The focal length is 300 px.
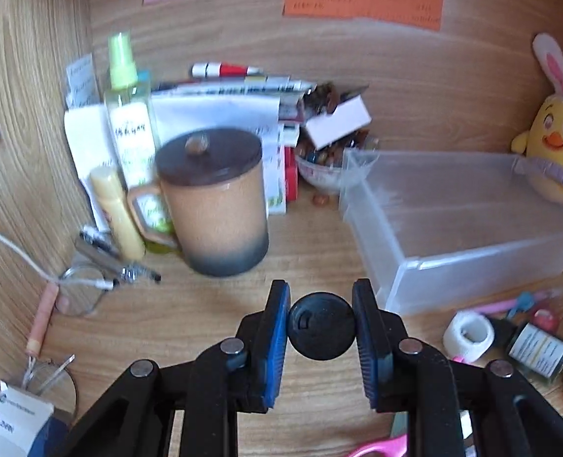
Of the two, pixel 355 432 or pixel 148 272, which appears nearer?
pixel 355 432

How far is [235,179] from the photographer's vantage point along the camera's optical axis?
21.7cm

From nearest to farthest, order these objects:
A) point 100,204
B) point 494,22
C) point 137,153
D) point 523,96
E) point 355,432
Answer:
point 355,432, point 137,153, point 100,204, point 494,22, point 523,96

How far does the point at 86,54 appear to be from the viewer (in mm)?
285

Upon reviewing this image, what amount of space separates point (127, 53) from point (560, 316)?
465mm

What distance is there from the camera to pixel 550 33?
262 mm

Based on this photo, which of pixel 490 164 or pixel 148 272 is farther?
pixel 490 164

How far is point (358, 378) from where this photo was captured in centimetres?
20.0

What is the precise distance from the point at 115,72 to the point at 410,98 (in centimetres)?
36.8

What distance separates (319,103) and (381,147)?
0.474 feet

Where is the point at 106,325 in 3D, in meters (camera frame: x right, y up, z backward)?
(-0.165, -0.090, -0.238)

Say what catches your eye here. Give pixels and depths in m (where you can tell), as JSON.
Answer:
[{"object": "lidded orange mug", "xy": [214, 200], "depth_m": 0.220}, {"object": "dark glass bottle", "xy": [537, 350]}, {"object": "snack bowl", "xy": [323, 171], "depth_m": 0.329}, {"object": "spray bottle", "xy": [128, 116], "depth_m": 0.210}, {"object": "white tape roll", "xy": [469, 334], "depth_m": 0.204}, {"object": "clear plastic bin", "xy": [466, 230]}]

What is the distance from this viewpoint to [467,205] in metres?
0.35

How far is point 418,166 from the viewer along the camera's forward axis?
0.31 meters

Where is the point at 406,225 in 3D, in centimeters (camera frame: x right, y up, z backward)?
(14.3, 0.3, -32.5)

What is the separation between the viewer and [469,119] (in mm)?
385

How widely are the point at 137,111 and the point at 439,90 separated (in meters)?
0.39

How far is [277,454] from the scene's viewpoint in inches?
6.31
